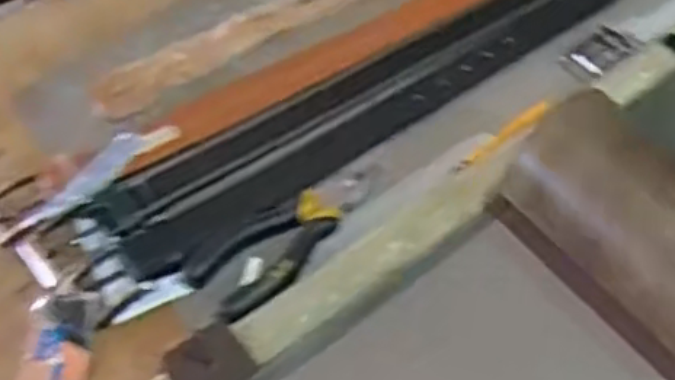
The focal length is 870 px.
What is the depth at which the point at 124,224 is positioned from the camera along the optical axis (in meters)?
0.634

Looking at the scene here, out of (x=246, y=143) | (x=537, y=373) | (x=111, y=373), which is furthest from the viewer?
(x=246, y=143)

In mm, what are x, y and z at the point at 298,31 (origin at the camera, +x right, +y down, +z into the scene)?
(-30, -130, 745)

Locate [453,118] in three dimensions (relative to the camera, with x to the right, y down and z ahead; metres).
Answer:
(0.091, -0.056, 0.681)

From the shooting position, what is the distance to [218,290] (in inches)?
24.30

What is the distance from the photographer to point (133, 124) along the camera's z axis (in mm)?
679

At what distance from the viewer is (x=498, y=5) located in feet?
2.464

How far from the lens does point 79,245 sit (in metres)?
0.636

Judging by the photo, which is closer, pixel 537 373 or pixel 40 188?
pixel 537 373

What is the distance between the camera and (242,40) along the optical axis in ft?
2.436

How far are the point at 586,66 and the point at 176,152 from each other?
0.333 m

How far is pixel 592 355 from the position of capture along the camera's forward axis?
535 millimetres

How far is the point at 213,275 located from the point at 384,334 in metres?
0.138

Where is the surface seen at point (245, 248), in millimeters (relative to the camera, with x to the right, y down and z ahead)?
(-64, 42, 630)

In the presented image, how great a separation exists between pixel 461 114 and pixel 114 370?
12.46 inches

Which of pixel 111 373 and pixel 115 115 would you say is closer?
pixel 111 373

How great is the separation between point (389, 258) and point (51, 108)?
11.29 inches

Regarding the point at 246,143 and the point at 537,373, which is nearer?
the point at 537,373

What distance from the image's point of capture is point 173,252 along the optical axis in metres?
0.631

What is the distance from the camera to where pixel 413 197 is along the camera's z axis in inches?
24.99

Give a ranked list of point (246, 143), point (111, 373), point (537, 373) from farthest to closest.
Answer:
point (246, 143) > point (111, 373) > point (537, 373)

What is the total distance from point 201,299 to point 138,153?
0.116 m

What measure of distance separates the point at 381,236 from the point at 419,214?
0.033m
